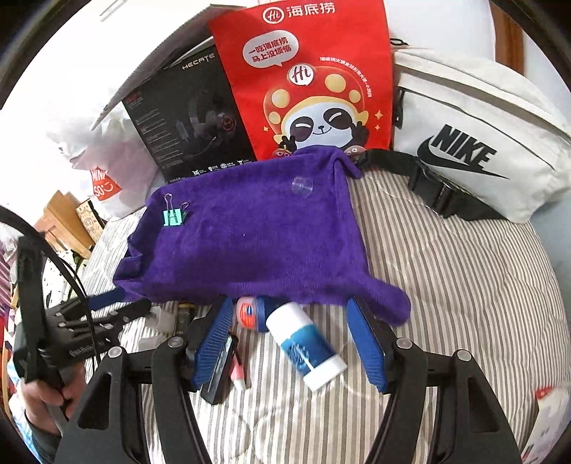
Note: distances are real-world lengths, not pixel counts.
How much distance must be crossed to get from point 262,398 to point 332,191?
0.26 m

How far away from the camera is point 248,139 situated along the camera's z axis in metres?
0.33

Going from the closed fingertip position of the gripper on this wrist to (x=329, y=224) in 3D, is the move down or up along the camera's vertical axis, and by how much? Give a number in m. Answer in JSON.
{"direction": "up", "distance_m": 0.057}

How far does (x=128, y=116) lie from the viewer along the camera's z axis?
0.30 meters

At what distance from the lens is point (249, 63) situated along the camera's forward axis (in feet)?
0.71

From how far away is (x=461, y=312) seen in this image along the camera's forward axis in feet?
0.54

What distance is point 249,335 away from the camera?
20.3cm

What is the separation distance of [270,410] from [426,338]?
157 mm

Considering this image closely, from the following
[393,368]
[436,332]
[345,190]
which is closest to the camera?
[393,368]

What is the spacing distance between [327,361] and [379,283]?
7.8cm

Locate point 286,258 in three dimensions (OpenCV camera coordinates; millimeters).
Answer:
(-4, 18, 244)

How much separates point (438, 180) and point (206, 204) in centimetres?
34.2

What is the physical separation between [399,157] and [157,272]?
1.303ft

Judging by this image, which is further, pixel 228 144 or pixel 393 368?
pixel 228 144

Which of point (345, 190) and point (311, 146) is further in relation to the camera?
point (311, 146)

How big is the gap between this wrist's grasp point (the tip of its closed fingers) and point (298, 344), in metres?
0.05

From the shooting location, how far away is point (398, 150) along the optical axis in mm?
298

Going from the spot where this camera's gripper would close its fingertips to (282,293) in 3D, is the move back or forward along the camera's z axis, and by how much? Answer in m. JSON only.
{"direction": "forward", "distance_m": 0.066}

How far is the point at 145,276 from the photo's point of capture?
276 mm

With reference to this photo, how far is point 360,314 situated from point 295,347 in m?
0.08

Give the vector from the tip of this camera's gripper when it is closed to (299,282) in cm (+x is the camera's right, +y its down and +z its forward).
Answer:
(0.7, -0.1, 5.9)

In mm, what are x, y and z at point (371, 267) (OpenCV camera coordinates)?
(87, 27, 221)

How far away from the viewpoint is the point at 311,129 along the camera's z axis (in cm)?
28.9

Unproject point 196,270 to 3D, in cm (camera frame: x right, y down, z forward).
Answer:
(-12.0, 3.7, 26.2)

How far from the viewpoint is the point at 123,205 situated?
369 millimetres

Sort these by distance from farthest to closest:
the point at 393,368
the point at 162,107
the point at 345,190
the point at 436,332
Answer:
the point at 162,107 > the point at 345,190 > the point at 436,332 > the point at 393,368
